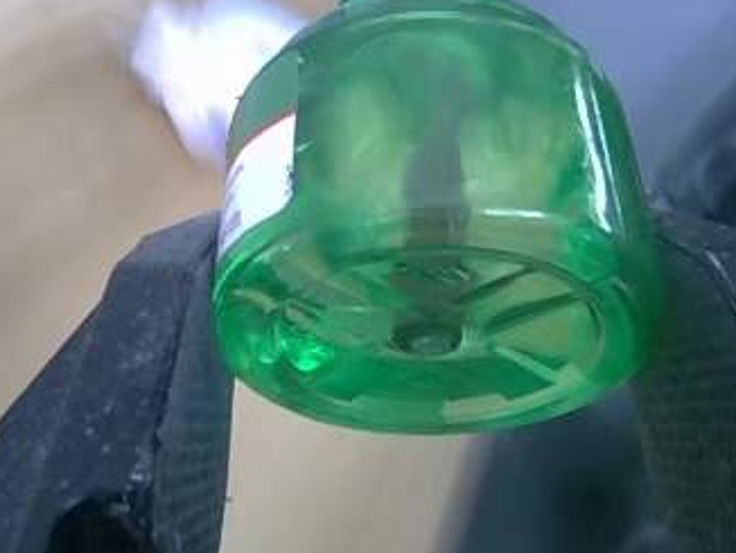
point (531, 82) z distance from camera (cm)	8.4
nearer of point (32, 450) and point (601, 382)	point (32, 450)
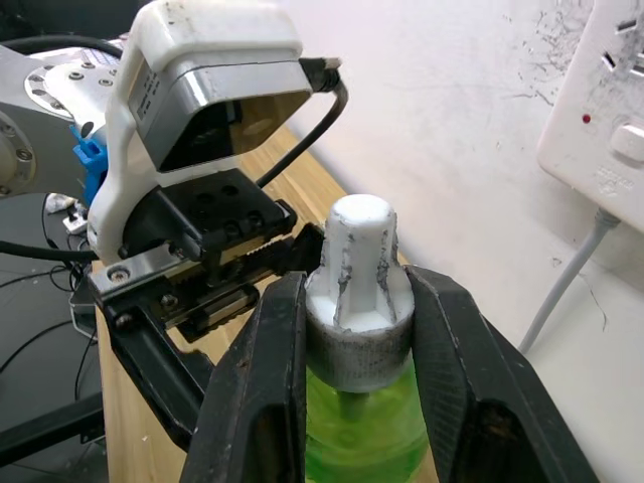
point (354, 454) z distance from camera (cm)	10.0
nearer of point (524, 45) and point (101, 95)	point (101, 95)
